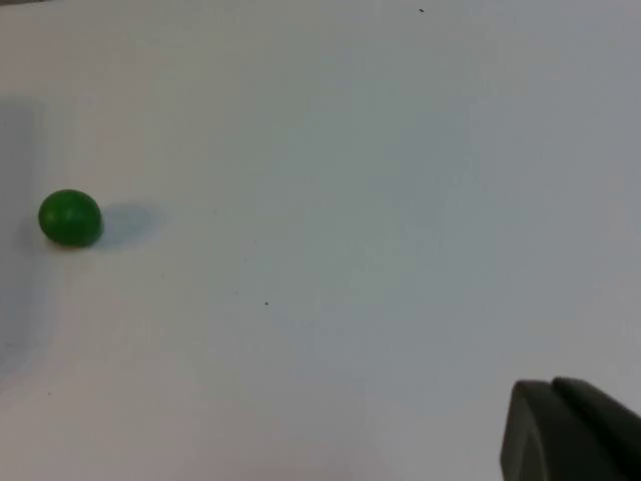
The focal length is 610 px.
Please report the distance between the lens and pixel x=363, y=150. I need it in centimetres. About 52.3 cm
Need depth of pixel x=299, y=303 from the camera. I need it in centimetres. About 44.0 cm
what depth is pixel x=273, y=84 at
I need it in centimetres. About 58.0 cm
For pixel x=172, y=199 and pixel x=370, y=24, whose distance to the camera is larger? Pixel x=370, y=24
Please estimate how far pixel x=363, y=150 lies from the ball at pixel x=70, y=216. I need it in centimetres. About 24.0 cm
